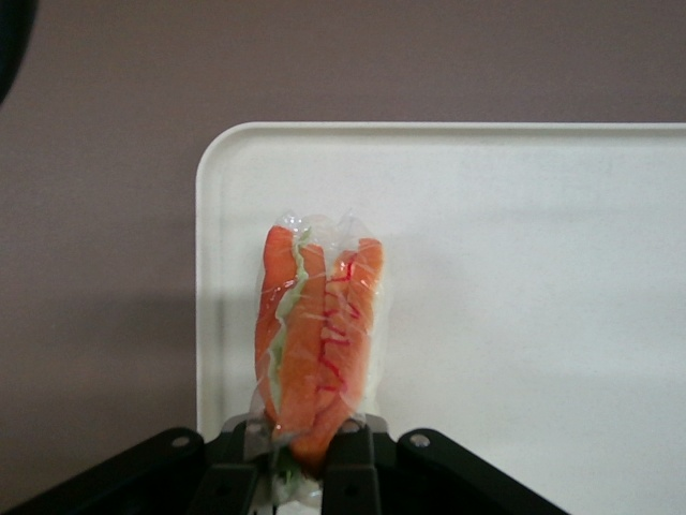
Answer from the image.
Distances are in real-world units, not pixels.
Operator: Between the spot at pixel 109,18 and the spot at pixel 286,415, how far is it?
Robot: About 26 cm
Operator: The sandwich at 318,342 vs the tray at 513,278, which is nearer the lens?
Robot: The sandwich
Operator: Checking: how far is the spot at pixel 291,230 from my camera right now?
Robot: About 17 cm
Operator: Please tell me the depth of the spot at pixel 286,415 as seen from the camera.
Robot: About 11 cm
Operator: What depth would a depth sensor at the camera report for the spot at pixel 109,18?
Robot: About 24 cm
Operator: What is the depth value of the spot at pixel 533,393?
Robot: About 24 cm
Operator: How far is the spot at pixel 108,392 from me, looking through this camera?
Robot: About 25 cm
